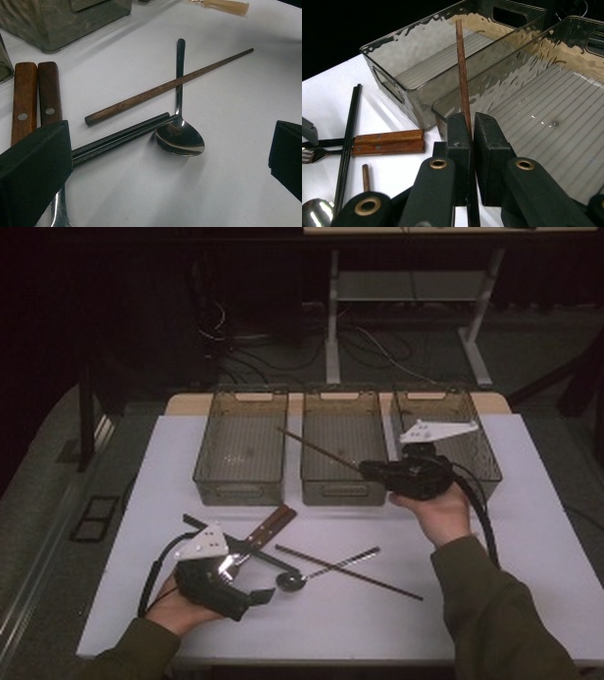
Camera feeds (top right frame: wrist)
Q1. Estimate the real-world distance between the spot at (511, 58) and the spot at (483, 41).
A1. Around 182 mm.

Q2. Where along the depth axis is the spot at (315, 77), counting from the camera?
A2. Maybe 427 mm.

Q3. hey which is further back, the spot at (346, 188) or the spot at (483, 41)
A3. I'd go with the spot at (483, 41).

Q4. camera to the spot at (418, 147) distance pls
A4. It's 266 mm away.

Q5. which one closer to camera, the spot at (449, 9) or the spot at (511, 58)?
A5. That would be the spot at (511, 58).

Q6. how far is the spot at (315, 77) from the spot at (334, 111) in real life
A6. Just about 134 mm.

